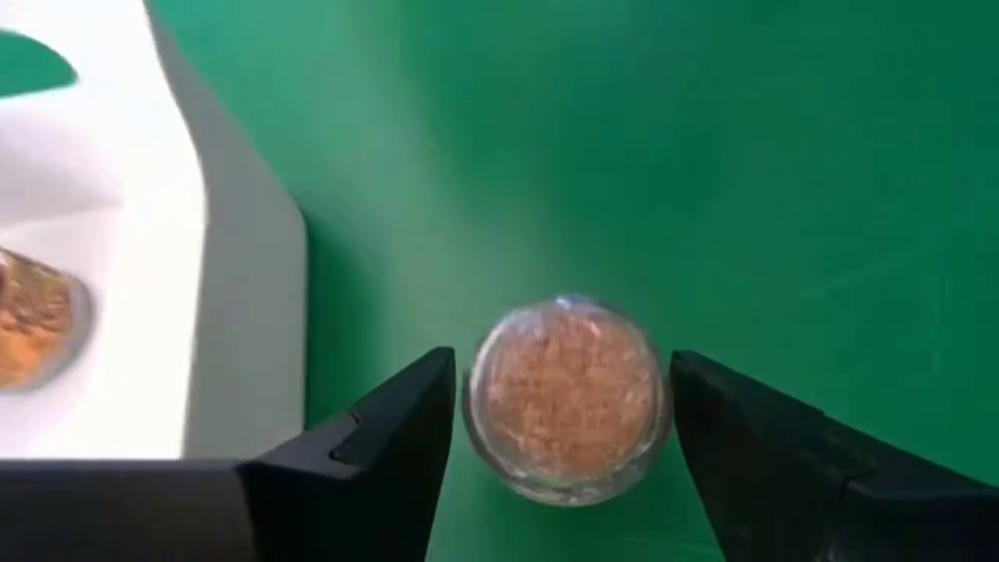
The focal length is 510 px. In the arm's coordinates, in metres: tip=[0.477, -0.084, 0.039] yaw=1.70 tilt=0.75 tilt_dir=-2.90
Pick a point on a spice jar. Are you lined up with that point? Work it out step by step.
Spice jar: at (567, 391)
Where the gripper would land if lowered vertically: (550, 374)
Gap right in the image ≈ 0.003 m
Gap up in the image ≈ -0.007 m
Image right, in the arm's axes = (cos(yaw), sin(yaw)) = (cos(1.70), sin(1.70)) = (-0.129, 0.992)
Image up, in the arm's axes = (-sin(yaw), cos(yaw)) = (-0.992, -0.129)
Move = gap right × image right + gap up × image up = 0.003 × (-0.129, 0.992) + (-0.007) × (-0.992, -0.129) = (0.007, 0.004) m
New position = tip + move = (0.477, -0.084) + (0.007, 0.004) = (0.484, -0.080) m
Distance to move = √(0.007² + 0.004²) = 0.008 m
Lined up (within 0.02 m)? 0.008 < 0.02, so yes
